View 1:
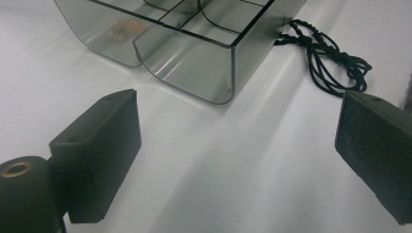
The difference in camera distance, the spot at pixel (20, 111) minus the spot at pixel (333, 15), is -29 millimeters.
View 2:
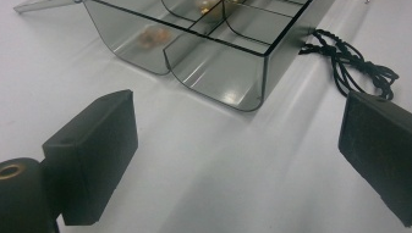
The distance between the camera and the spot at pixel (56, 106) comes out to 166 millimeters.
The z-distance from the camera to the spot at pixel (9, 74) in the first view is 176 millimeters.
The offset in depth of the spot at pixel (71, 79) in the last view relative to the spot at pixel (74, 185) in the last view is 110 millimeters.
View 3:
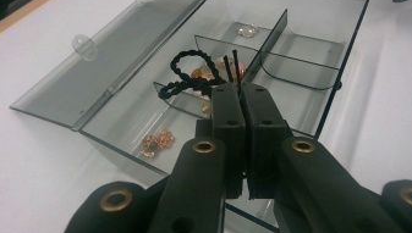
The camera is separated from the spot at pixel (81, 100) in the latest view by 237 millimeters.
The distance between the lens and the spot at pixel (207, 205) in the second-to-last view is 117 millimeters.
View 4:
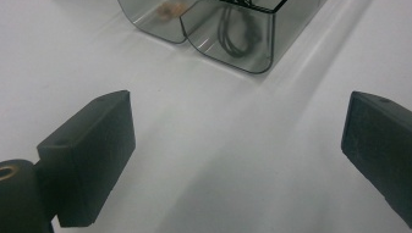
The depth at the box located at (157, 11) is 165 millimeters.
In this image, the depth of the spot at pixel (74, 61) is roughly 190 millimeters.
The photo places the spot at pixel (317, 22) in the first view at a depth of 181 millimeters.
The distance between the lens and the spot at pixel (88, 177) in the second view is 71 millimeters.
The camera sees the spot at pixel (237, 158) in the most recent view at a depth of 124 millimeters.
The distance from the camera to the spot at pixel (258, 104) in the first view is 143 millimeters.
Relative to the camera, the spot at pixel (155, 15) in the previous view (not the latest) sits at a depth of 302 millimeters.
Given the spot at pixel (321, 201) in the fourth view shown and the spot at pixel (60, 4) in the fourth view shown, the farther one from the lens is the spot at pixel (60, 4) in the fourth view shown.
